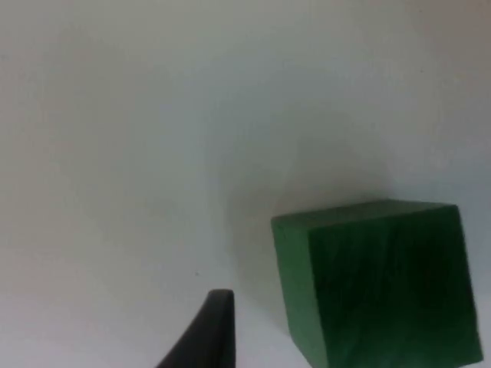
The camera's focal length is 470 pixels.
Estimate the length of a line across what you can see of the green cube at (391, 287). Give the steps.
True size ≈ 6.6 cm
Opposite edges: (285, 304), (470, 276)
Apparent size = √((470 - 285)² + (304 - 276)²) = 187 px
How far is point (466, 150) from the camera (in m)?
0.197
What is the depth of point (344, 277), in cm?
13.9
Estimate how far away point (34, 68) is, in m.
0.174
